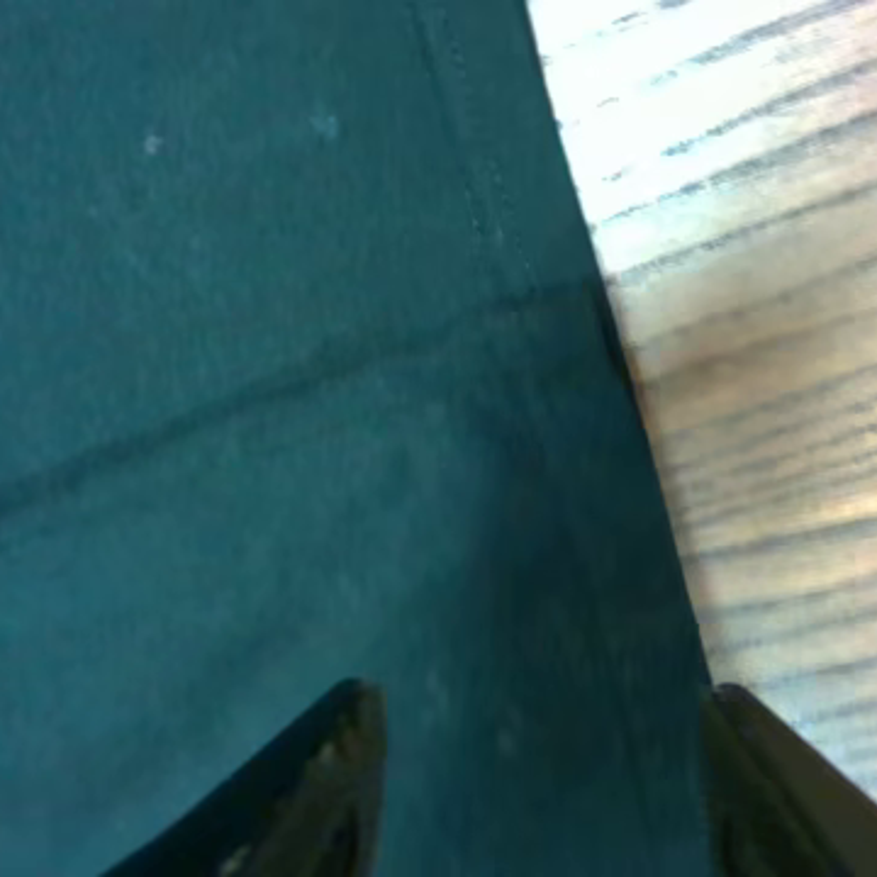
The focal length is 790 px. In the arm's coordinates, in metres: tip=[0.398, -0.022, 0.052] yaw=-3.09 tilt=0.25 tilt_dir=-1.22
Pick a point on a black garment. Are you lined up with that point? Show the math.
Black garment: pixel (205, 442)
Where the gripper would land: (560, 558)
Gap right in the picture: about -0.070 m
Gap up in the picture: about 0.021 m
Picture right, in the arm's axes = (cos(yaw), sin(yaw)) = (cos(-3.09), sin(-3.09)) = (-0.999, -0.052)
Picture up, in the arm's axes = (-sin(yaw), cos(yaw)) = (0.052, -0.999)
Move = gap right * picture right + gap up * picture up = -0.070 * (-0.999, -0.052) + 0.021 * (0.052, -0.999) = (0.071, -0.017) m
Target = tip + move = (0.398, -0.022) + (0.071, -0.017) = (0.469, -0.039) m
Length of the move = sqrt(0.071^2 + (-0.017)^2) = 0.073 m
Lined up (within 0.02 m)? 0.073 >= 0.02, so no
